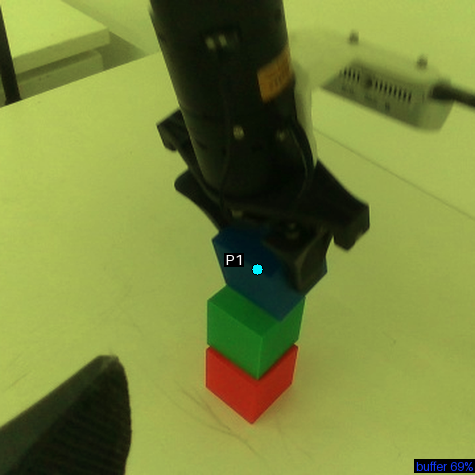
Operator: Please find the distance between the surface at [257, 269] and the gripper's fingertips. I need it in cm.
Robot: 23.7
